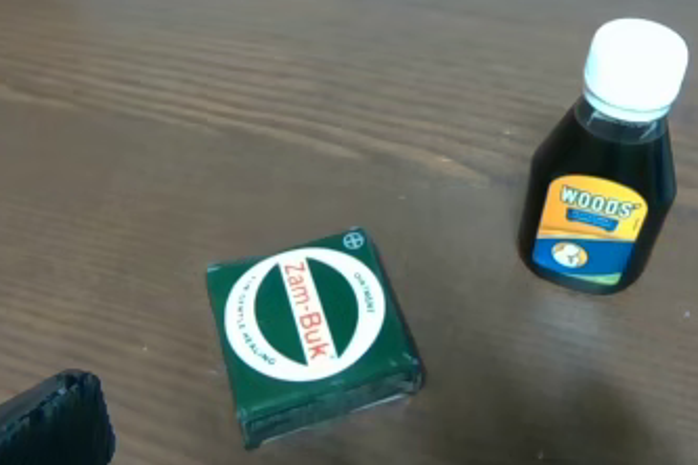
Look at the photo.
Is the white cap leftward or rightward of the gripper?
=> right
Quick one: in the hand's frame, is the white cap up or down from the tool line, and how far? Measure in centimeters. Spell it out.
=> up by one centimetre
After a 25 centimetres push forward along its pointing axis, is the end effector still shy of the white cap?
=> no
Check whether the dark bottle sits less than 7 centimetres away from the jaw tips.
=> no
